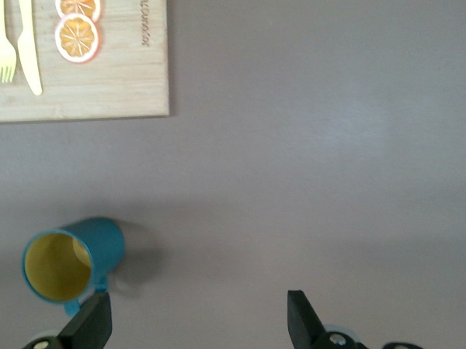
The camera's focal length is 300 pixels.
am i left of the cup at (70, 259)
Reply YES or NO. NO
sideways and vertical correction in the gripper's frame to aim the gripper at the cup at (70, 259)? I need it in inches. It's 7.2 inches left and 2.4 inches down in the gripper's frame.
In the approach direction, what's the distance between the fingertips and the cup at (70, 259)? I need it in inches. Something like 8.8 inches.
